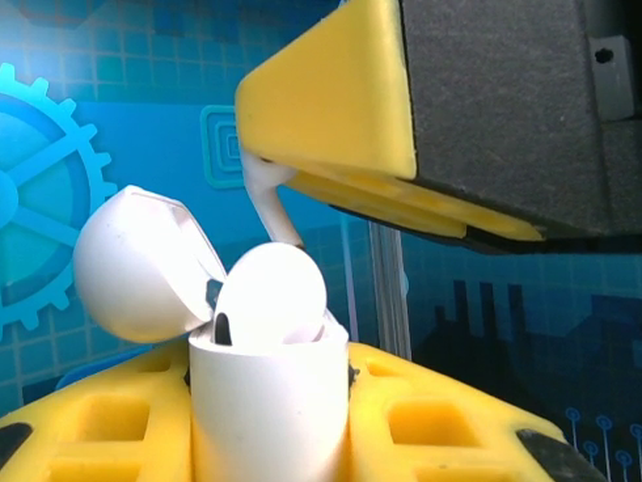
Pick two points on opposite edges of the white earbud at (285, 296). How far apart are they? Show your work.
Actual size ≈ 1.4 cm
Opposite edges: (218, 296), (325, 296)
Size in the image = 325 - 218 = 107 px
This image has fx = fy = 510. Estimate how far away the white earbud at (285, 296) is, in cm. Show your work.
Distance from the camera = focal length · actual size / size in the image = 510 · 1.4 / 107 = 6.7 cm
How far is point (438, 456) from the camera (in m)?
0.060
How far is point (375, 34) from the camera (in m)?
0.086
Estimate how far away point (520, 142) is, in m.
0.082
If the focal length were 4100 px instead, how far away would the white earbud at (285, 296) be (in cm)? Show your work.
Distance from the camera = focal length · actual size / size in the image = 4100 · 1.4 / 107 = 53.6 cm
